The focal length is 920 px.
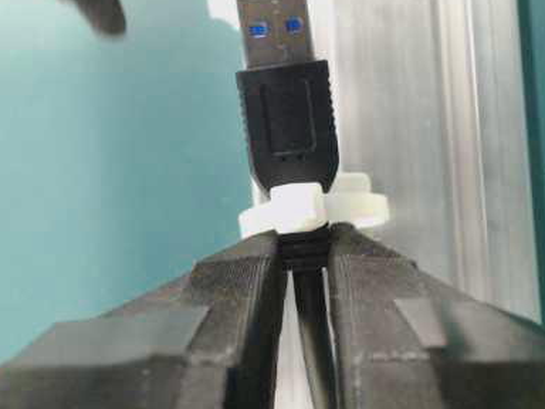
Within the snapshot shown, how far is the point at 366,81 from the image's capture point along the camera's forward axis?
0.738 feet

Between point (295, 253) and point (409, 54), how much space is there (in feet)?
0.285

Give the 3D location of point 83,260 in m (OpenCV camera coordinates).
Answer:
(-0.046, 0.014, 0.229)

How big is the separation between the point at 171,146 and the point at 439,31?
0.235 ft

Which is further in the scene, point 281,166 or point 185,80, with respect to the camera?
point 185,80

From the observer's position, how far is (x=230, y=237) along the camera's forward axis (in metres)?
0.225

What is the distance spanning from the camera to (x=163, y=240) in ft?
0.744

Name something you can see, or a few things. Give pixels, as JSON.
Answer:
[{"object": "USB cable", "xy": [287, 117]}]

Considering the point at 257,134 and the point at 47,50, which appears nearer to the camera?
the point at 257,134

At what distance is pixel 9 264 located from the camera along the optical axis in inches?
9.13

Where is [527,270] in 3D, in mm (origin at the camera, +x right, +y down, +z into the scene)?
(61, 16, 218)

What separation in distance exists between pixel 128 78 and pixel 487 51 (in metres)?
0.089

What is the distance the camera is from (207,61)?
0.232m

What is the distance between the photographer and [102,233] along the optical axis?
0.229 metres

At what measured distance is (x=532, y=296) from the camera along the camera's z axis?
218mm

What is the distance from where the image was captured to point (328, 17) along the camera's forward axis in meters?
0.227
